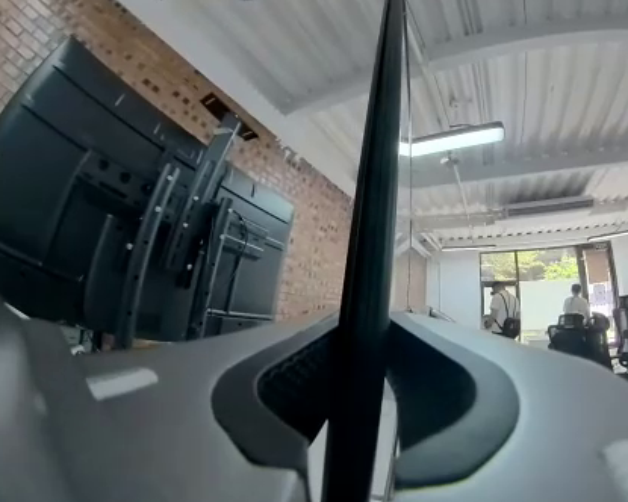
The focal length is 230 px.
Query: Of the two, the whiteboard seen at x=369, y=200 and the spot at x=286, y=268, which is closest to the camera?
A: the whiteboard seen at x=369, y=200
B: the spot at x=286, y=268
Result: A
Query: From the whiteboard seen at x=369, y=200, how far is the spot at x=307, y=79?
A: 6.2 feet
B: 22.0 feet
C: 11.6 feet
Result: A
Query: So which is further, the spot at x=265, y=295 or the spot at x=332, y=227?
A: the spot at x=265, y=295
B: the spot at x=332, y=227
Result: B
Query: Nearer to camera: the spot at x=307, y=79, or the spot at x=191, y=212?
A: the spot at x=307, y=79
B: the spot at x=191, y=212
Result: B
Query: Please report the distance between the lens and the spot at x=312, y=138.
A: 6.5 feet
B: 15.4 feet
C: 10.0 feet
Result: A
Query: Camera-to-spot at x=442, y=265 range?
A: 60.2 feet
B: 5.8 feet
C: 27.6 feet
D: 12.7 feet
Result: D
